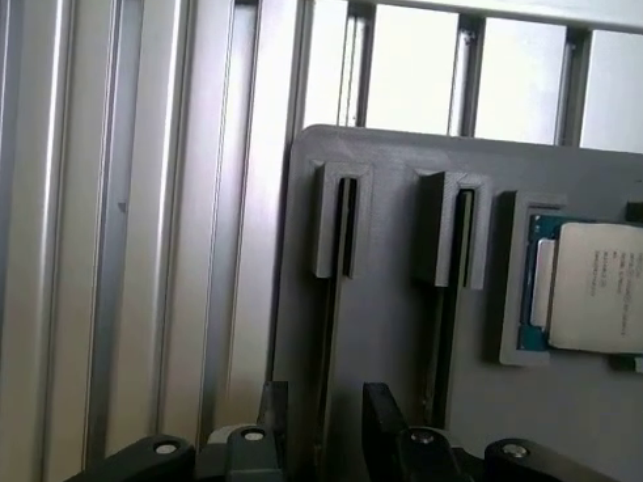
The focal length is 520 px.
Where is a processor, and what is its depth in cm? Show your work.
Location: (601, 287)
Edges: (597, 351), (605, 223)
Apparent size = √((605 - 597)² + (351 - 223)²) = 128 px
Physical size ≈ 4.2 cm
Distance from the camera = focal length × physical size / apparent size = 520 × 4.2 / 128 = 17.1 cm
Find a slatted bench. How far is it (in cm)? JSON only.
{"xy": [63, 257], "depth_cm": 18.1}
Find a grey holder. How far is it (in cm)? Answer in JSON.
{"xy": [390, 324], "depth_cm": 18.0}
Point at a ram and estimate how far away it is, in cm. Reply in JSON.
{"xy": [329, 309], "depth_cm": 16.7}
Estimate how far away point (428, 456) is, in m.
0.100
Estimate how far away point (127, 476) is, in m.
0.090
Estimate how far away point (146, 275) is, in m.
0.183
